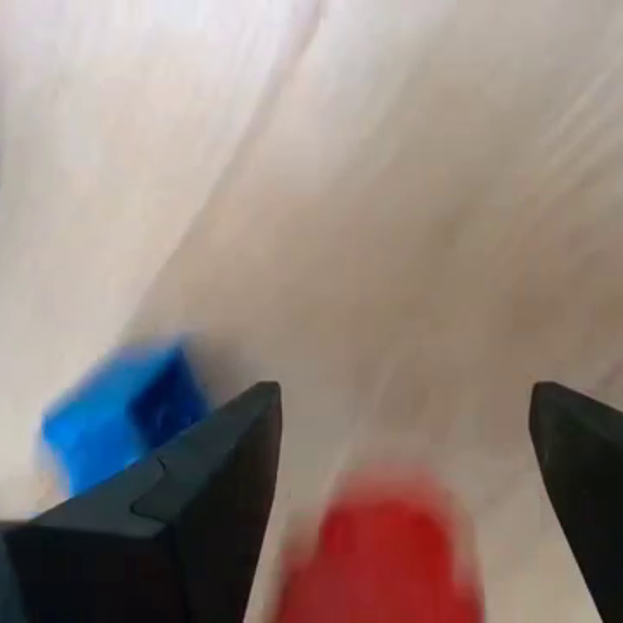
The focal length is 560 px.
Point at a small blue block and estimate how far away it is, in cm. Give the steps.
Location: (135, 404)
Edges: (54, 453), (190, 366)
Apparent size = sqrt((190 - 54)^2 + (453 - 366)^2) = 161 px
Real size: about 3.5 cm
Depth = focal length * real size / apparent size = 560 * 3.5 / 161 = 12.2 cm
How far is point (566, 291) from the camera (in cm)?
12.1
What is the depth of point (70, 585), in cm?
4.2
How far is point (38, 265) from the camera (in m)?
0.13
